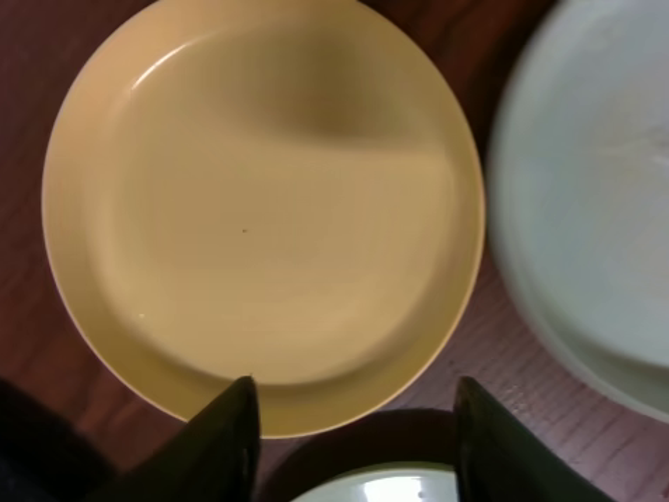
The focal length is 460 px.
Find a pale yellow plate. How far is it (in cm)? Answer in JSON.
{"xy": [262, 180], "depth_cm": 19.2}
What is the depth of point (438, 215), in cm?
18.6
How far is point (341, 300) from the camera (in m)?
0.19
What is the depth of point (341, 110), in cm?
18.7
